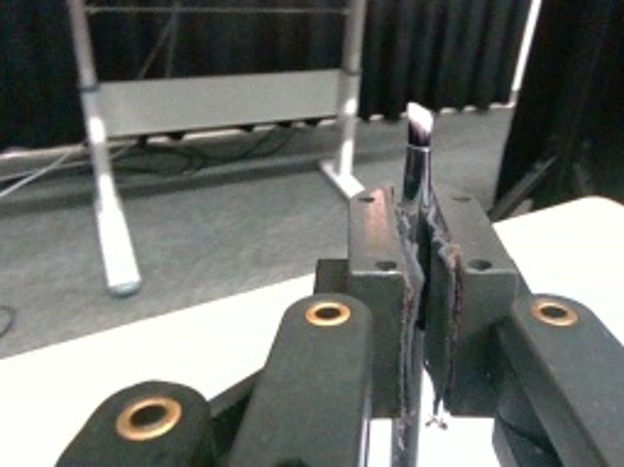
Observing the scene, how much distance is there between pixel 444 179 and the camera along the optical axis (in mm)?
1898

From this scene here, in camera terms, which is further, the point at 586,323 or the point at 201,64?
the point at 201,64

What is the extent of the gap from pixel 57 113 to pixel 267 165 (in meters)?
0.735

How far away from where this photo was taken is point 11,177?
179.6 cm

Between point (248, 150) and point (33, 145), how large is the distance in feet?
2.412

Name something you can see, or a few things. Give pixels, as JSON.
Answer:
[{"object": "thin dark brush", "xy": [417, 165]}]

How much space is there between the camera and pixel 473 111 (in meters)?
2.519

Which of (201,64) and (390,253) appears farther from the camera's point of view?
(201,64)

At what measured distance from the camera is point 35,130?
189.3 centimetres

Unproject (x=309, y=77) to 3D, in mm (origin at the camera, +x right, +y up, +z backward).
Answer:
(-4, 477, -1608)

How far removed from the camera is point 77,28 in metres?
1.279

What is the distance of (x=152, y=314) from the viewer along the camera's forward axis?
1.275m

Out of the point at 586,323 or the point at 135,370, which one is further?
the point at 135,370

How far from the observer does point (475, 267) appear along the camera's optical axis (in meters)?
0.078

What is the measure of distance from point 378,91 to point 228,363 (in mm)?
2039

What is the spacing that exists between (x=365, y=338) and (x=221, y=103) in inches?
62.00

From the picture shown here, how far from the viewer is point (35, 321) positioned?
4.112ft

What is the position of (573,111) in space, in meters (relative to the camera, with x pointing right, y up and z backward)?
(0.657, 0.306, -1.265)
